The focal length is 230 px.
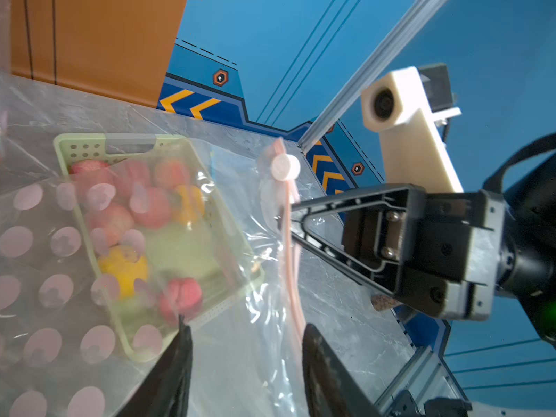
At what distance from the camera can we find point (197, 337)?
340mm

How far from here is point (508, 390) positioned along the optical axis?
616mm

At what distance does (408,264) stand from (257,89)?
2.134 feet

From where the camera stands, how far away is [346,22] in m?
0.64

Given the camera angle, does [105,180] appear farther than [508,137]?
No

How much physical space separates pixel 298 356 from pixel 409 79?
1.410ft

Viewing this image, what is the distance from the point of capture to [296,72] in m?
0.70

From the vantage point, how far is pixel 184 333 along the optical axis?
0.09 m

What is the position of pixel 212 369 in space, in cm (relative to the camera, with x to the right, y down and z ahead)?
(-9.6, 21.7, 33.2)

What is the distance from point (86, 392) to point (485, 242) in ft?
1.23

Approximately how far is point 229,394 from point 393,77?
1.300ft

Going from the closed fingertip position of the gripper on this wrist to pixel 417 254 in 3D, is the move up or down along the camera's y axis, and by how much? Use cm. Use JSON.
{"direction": "up", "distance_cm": 2.2}

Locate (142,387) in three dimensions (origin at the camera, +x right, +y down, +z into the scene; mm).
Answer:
(-38, 47, 62)

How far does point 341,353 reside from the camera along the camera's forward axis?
0.50m

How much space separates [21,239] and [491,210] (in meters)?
0.45

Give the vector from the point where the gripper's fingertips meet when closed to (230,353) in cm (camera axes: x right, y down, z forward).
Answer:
(-6.4, 16.1, 26.4)

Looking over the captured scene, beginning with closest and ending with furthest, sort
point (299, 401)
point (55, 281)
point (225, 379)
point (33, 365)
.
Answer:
point (33, 365) < point (55, 281) < point (225, 379) < point (299, 401)

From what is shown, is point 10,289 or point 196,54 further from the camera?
point 196,54

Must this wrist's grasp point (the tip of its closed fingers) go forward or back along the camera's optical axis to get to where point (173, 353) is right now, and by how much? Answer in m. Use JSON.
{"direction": "back", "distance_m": 0.021}

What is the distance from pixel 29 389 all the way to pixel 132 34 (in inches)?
21.43

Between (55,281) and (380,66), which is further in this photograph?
(380,66)

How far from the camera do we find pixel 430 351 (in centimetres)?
69.5

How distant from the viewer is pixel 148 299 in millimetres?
318

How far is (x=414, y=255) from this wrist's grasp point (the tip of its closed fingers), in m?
0.12

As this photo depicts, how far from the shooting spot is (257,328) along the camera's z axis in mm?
411

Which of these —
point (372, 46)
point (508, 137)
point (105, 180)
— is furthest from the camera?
point (372, 46)

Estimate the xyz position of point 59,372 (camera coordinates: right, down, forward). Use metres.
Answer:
(-0.239, 0.168, 0.229)
